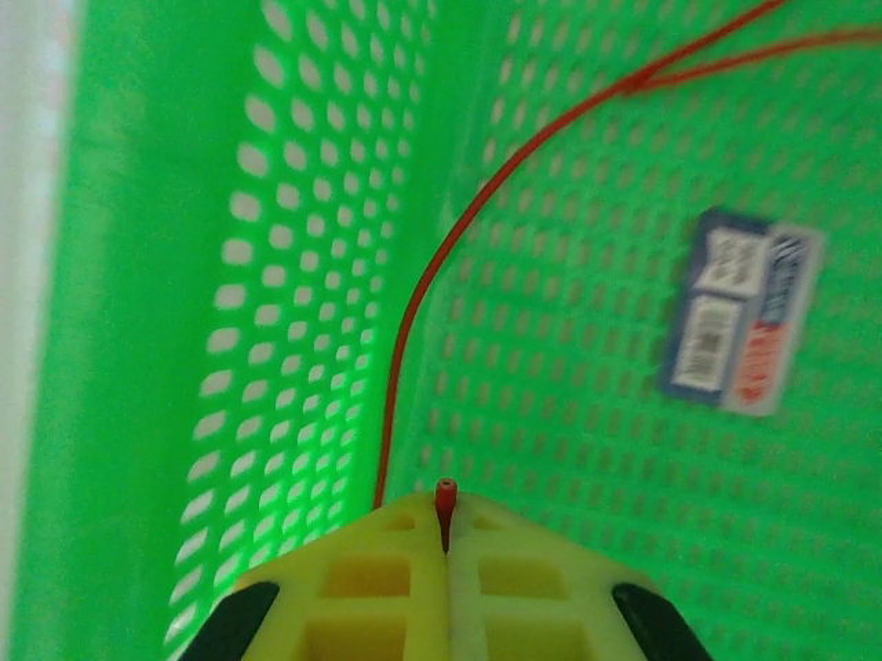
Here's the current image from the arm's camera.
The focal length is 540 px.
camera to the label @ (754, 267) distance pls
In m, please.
Close to 0.151 meters.
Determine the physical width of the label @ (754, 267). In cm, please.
About 3.4 centimeters, judging by the image.
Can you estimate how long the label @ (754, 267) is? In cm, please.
5.4 centimeters or so.
